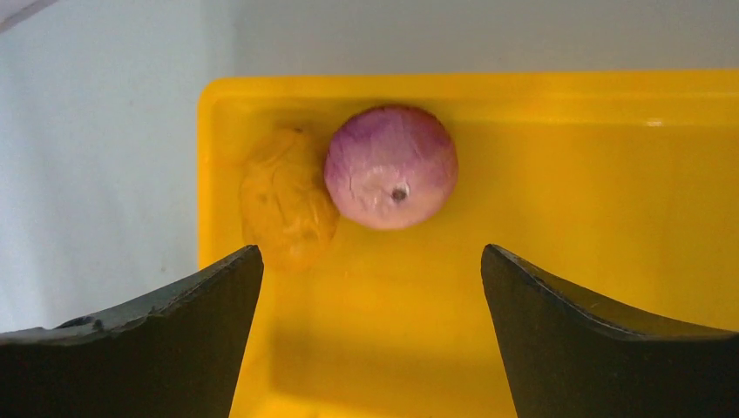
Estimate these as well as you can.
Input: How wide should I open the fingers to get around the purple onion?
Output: approximately 7.1 cm
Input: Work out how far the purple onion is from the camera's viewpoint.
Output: approximately 18.7 cm
